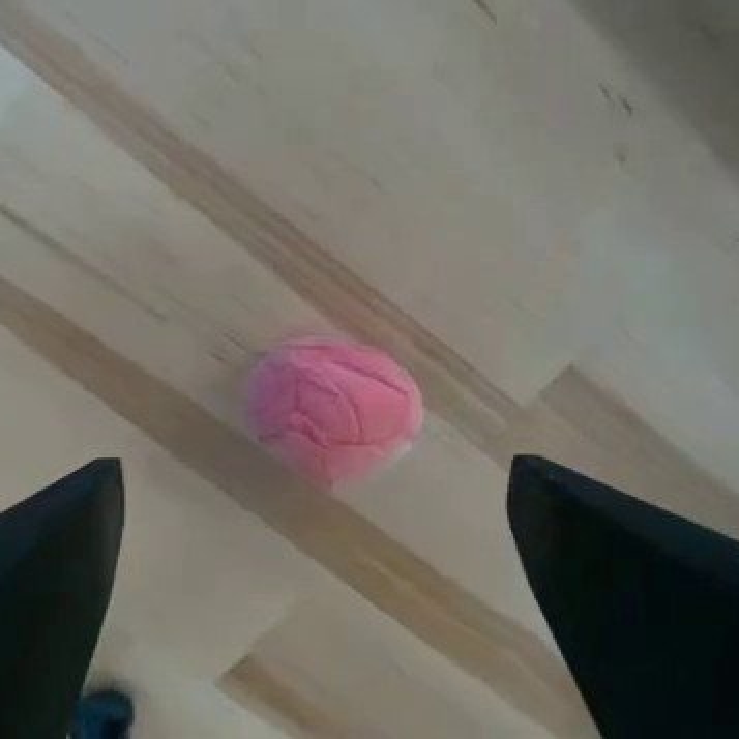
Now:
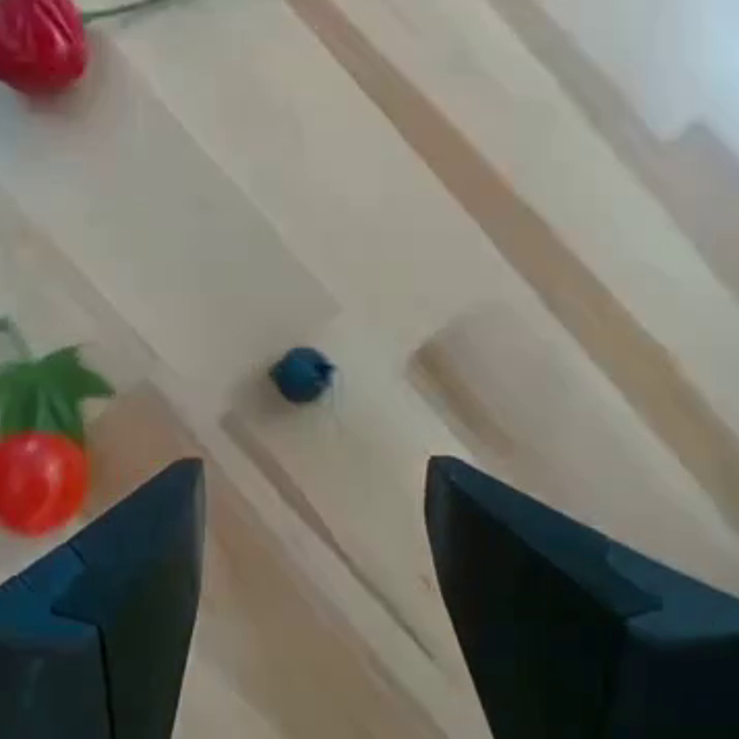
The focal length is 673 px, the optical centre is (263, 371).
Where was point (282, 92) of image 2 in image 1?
[0, 438]
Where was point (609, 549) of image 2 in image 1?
on the gripper
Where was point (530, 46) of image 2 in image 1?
[323, 317]
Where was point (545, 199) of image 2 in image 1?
[367, 502]
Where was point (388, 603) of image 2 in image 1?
out of view
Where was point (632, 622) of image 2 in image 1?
on the gripper
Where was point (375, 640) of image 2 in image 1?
out of view
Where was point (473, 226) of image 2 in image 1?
[276, 546]
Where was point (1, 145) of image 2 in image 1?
out of view
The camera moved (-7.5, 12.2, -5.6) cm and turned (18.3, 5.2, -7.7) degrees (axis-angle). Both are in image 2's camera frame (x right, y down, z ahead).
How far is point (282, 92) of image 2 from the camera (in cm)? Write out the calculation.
Match in image 1: (0, 438)
Lens distortion: small
Without the rotation = (0, 438) rotated by (-18.3, -5.2, 7.7) degrees = (-122, 631)
Disparity in y = 631 − 92 = 539 px
Pixels from centre = 631 − 371 = 260 px
Depth = (focal length × move down − pixels from centre × move ahead) / disparity = (673 × 12.2 − 260 × (-5.6)) / 539 = (8210.6 − (-1456)) / 539 = 9666.6 / 539 = 17.9 cm
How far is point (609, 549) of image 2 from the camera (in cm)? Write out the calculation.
Match in image 1: it moves with the camera, so can't triangulate
Depth by eye ≈ 7.2 cm
